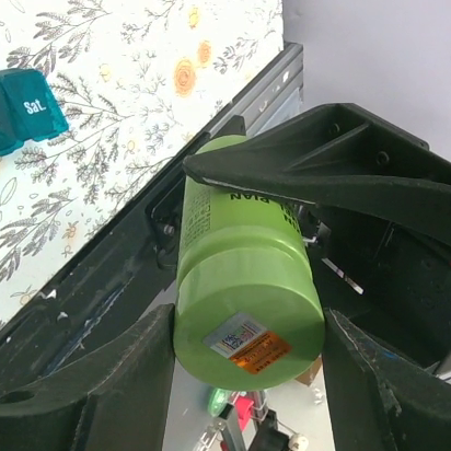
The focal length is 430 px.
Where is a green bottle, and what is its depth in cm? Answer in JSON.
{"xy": [251, 320], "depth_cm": 13.0}
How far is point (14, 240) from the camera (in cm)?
30.6
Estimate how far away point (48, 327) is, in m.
0.364
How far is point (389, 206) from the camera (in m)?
0.157
